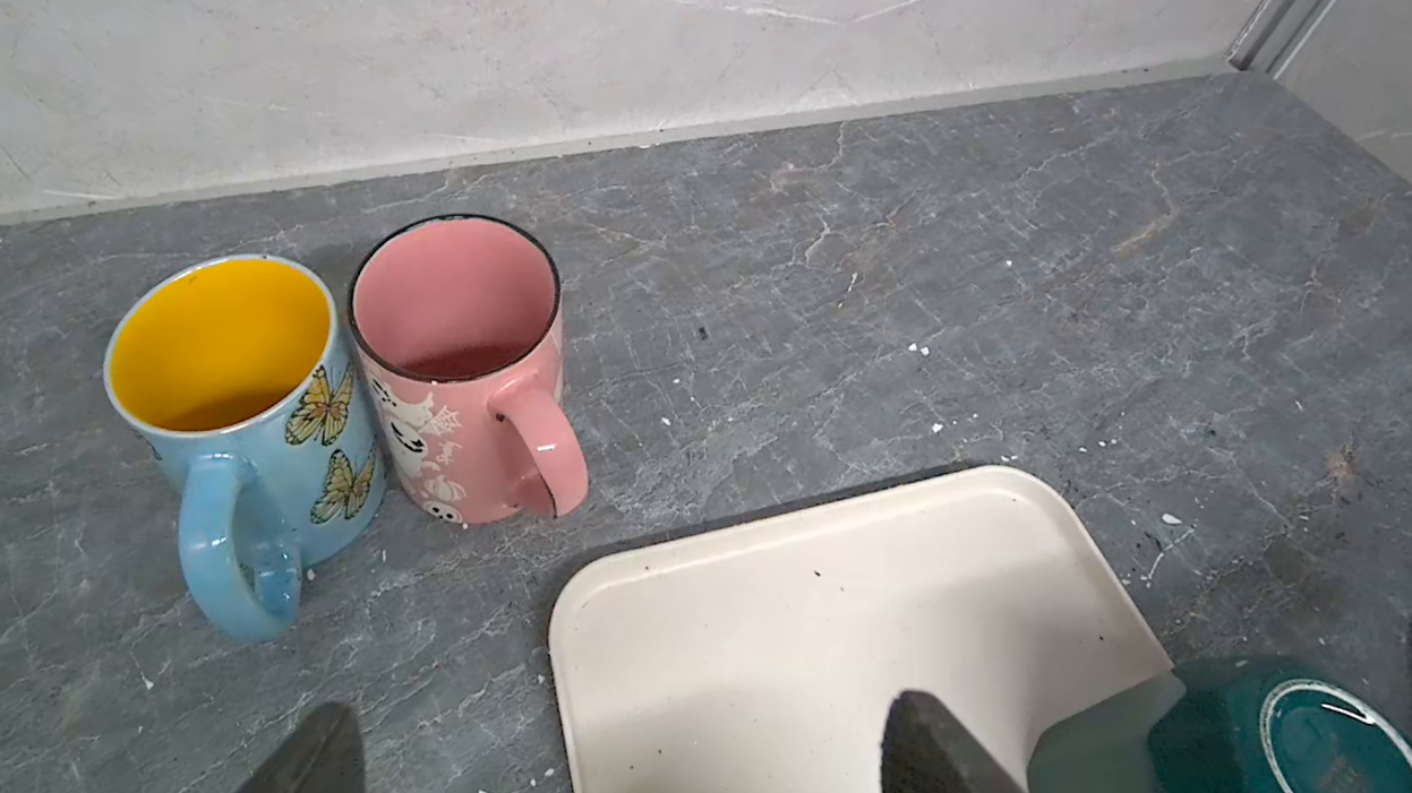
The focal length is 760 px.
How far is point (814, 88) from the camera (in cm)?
62.3
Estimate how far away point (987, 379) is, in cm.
45.2
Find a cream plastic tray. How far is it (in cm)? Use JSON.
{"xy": [742, 646], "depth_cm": 34.5}
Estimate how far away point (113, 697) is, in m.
0.321
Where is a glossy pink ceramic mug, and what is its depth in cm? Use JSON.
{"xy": [455, 302], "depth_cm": 36.4}
